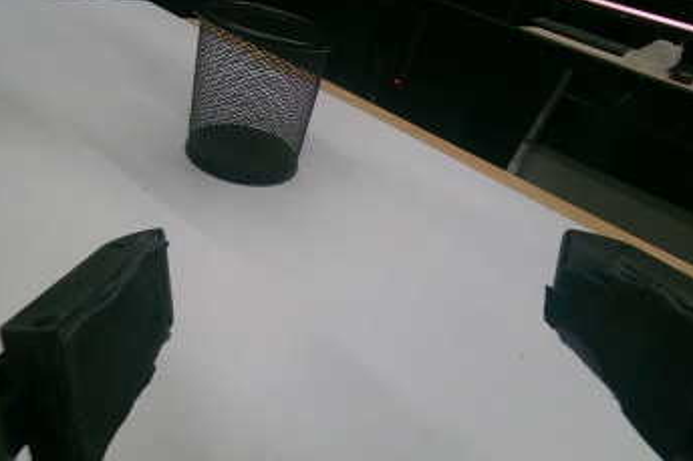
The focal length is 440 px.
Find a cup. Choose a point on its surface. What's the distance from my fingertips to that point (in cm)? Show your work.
Where the fingertips would meet: at (356, 244), depth ~ 11.2 cm
Cup: at (264, 49), depth ~ 25.2 cm
Ahead = object depth - fingertip depth = 25.2 - 11.2 = 14.0 cm
Right of the fingertips ~ -4.1 cm
Down from the fingertips ~ -10.4 cm
Total distance = sqrt(ahead**2 + right**2 + down**2) = sqrt(14.0**2 + (-4.1)**2 + (-10.4)**2) = 17.9 cm
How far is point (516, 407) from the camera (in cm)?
20.0
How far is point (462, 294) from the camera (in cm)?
25.9
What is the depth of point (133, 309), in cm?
7.4
